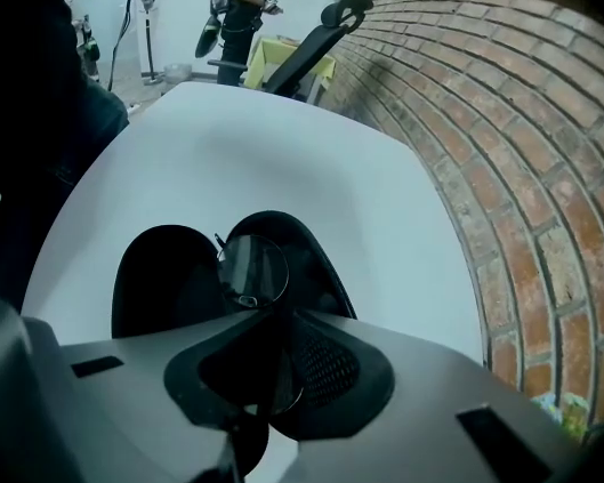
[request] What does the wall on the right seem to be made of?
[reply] Brick
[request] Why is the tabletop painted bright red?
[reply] The tabletop isn't red; it is white.
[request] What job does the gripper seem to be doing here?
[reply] Handling glasses and a dark case
[request] closer to camera: the spot at (214, 141) or the spot at (399, 208)?
[reply] spot at (214, 141)
[request] closer one? the spot at (399, 234) / the spot at (400, 276)
[reply] spot at (400, 276)
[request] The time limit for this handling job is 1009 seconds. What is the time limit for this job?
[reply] The time limit for this job is 1009 seconds.
[request] Guess how far the white table at (248, 152) is from the lens. I need it in centimeters. Just the number.
[reply] 19.7
